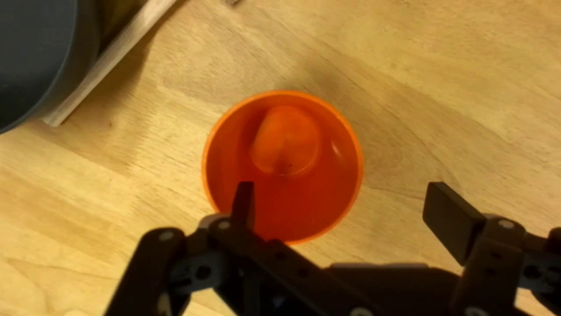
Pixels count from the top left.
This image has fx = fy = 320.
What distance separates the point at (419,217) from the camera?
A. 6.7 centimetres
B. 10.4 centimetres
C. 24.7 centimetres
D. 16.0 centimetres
C.
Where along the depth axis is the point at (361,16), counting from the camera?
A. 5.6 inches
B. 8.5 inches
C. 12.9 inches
B.
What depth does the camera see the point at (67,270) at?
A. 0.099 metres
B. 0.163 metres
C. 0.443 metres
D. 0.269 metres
D.
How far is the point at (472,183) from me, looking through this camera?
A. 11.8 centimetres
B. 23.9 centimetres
B.
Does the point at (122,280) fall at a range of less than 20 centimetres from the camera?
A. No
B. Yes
B.
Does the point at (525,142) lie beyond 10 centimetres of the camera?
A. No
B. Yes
B.
